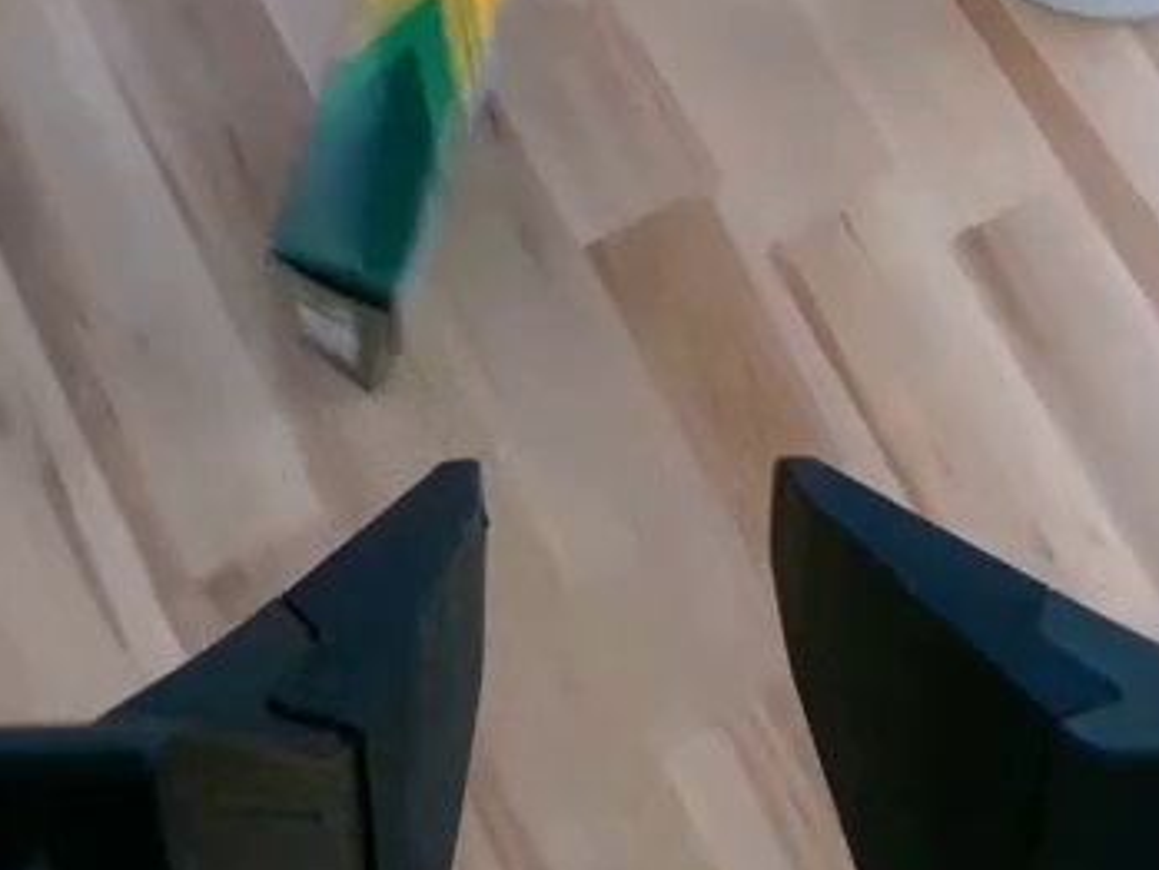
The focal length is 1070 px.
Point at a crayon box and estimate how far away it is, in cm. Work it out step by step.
Pixel: (390, 117)
Opposite edges: (328, 77), (467, 121)
Apparent size = √((467 - 328)² + (121 - 77)²) = 146 px
True size ≈ 2.8 cm
Distance from the camera = focal length · true size / apparent size = 1070 · 2.8 / 146 = 20.5 cm
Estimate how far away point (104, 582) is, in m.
0.25
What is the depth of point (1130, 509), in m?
0.28
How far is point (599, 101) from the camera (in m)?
0.29
